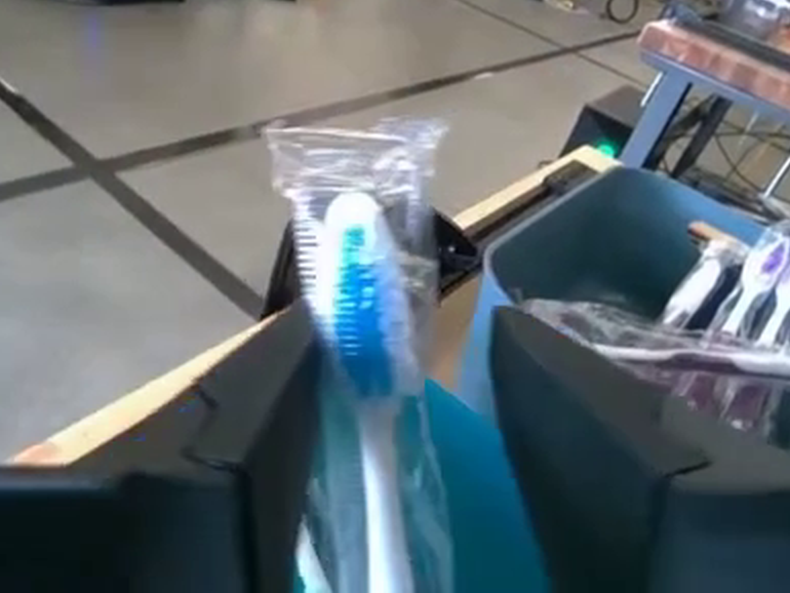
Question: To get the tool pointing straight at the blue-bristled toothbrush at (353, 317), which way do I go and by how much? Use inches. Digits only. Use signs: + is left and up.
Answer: (+0.4, +0.4)

